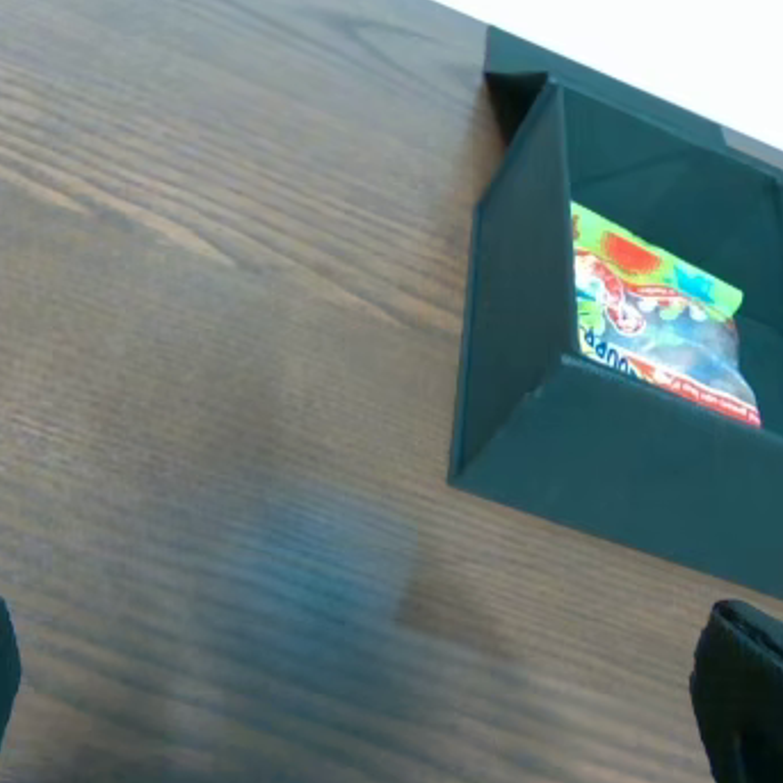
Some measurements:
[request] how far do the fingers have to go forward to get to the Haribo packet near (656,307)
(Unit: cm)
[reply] ~24.9 centimetres
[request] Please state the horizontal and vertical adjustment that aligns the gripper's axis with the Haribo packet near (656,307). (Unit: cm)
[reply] 14.1 centimetres to the right, then 4.9 centimetres down
